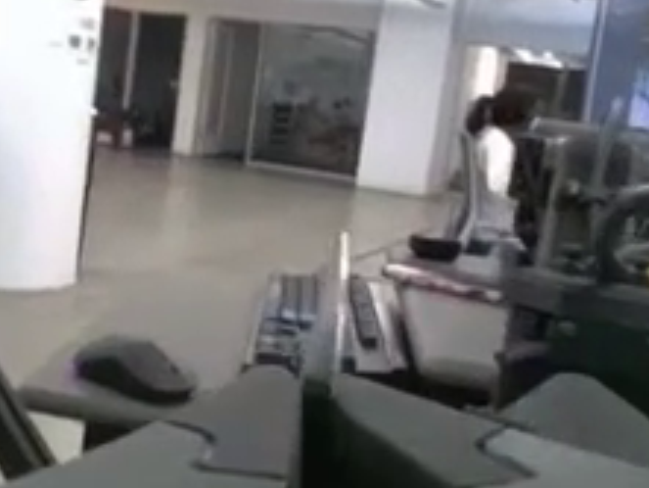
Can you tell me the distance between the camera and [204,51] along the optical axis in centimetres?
521.2

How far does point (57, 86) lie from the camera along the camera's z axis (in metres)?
4.063

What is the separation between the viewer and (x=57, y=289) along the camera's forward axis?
4.090m

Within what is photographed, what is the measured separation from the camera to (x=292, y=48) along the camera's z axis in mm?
5165

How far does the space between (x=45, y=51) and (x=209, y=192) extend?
1271 millimetres

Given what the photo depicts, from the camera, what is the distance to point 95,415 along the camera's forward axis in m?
0.744

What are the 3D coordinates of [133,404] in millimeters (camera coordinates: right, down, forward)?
(-156, 130, 758)

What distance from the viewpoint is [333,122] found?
205.50 inches

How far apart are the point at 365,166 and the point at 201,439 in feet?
17.029

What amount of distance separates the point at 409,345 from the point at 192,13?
458.6 cm

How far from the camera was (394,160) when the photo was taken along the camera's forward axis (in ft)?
17.140

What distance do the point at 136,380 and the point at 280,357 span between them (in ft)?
0.507

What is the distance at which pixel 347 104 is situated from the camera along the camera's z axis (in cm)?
520.3

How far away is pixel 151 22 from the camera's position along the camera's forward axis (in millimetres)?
5209

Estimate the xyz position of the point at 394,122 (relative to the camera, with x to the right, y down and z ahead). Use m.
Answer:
(0.358, -0.653, 5.202)

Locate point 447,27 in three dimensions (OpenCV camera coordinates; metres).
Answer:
(0.627, -1.134, 5.123)
